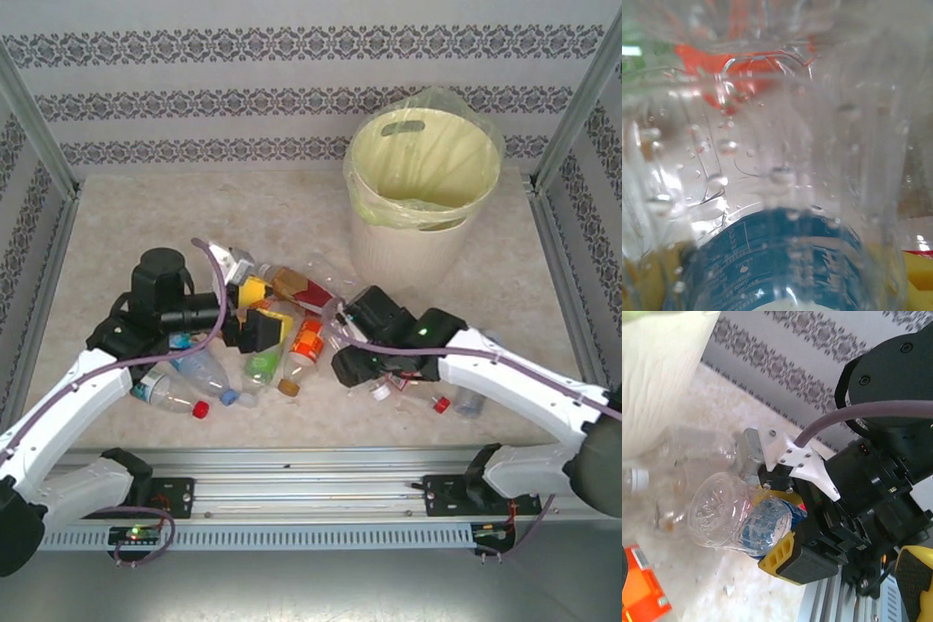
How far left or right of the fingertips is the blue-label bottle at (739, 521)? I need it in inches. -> 0.7 to the left
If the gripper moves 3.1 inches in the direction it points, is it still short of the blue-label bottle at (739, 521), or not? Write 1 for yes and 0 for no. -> 1
